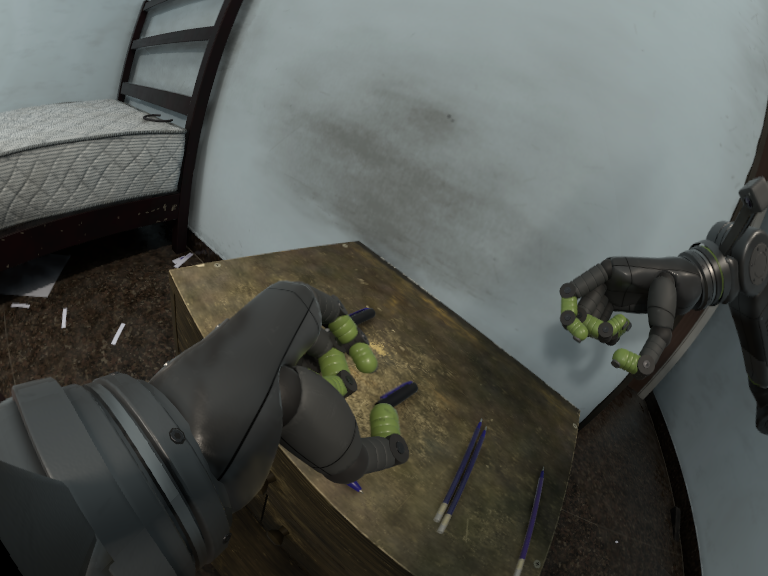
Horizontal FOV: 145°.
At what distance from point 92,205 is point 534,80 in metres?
0.955

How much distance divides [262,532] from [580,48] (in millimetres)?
896

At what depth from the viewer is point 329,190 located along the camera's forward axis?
569 millimetres

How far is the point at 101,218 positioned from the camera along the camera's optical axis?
0.517 metres

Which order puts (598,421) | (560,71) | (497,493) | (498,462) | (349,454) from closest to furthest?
1. (349,454)
2. (497,493)
3. (498,462)
4. (560,71)
5. (598,421)

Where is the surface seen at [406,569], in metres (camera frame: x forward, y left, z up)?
(0.140, -0.015, -0.187)

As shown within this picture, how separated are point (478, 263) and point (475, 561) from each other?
1.382 ft

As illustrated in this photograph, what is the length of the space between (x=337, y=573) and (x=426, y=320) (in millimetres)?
342

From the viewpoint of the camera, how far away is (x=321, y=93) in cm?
50.7

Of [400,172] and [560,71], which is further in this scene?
[400,172]

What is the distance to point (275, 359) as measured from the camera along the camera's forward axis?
0.091 m

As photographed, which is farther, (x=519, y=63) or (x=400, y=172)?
(x=400, y=172)

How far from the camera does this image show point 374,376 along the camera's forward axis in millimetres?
288

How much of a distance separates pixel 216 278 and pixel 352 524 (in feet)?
0.933

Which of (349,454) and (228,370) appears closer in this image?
(228,370)

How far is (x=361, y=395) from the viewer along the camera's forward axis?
262mm

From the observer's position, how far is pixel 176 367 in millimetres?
69

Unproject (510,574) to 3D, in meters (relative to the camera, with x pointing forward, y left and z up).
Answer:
(0.145, -0.098, -0.222)

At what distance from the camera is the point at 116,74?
0.789m

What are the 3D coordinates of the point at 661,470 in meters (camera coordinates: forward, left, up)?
(0.746, -1.211, -0.796)

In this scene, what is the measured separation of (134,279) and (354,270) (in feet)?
2.272

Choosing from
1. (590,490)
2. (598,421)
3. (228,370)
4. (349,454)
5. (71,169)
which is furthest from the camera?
(598,421)

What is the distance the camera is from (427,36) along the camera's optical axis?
1.273ft
